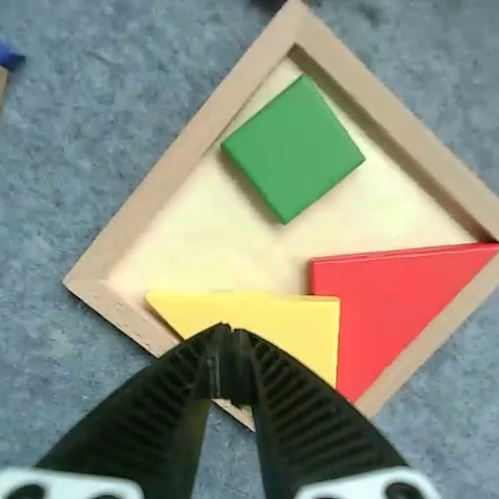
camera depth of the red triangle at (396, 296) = 6.6 in
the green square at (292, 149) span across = 1.4 in
